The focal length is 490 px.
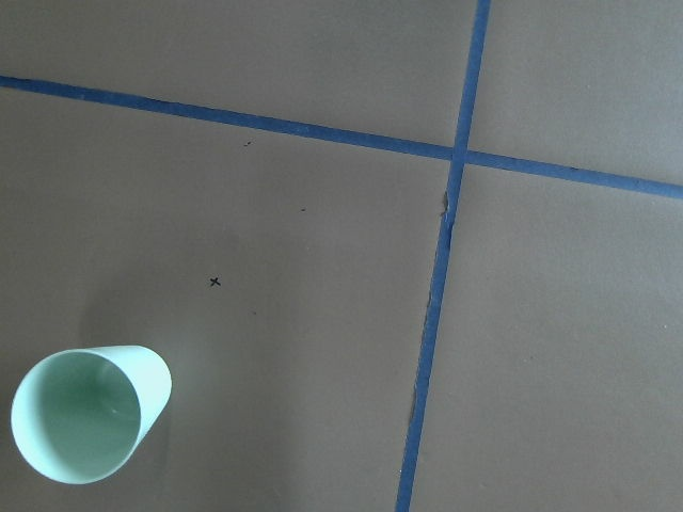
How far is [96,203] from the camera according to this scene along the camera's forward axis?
0.367 metres

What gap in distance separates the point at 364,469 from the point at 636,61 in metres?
0.375

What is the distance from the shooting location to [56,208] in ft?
1.202

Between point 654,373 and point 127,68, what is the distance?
18.14 inches

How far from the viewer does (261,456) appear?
0.366 m

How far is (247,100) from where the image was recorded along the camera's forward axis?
37.2 centimetres

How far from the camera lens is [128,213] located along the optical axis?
36.8cm

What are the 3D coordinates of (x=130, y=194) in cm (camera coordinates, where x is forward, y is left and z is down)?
(36.8, 15.8, -4.5)

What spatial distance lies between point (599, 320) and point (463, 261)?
112mm

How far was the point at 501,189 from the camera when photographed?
375mm

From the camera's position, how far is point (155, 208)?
0.368 m

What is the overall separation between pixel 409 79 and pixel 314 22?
8.4 centimetres

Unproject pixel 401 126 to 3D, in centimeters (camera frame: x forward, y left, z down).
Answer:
(37.4, -4.5, -9.7)

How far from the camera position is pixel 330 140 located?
0.373 metres

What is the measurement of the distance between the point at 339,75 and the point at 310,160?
69 millimetres

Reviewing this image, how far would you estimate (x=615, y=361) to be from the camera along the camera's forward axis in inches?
14.70

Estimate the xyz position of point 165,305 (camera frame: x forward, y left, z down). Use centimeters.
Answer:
(36.7, 13.1, 3.8)

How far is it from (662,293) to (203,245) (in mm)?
350
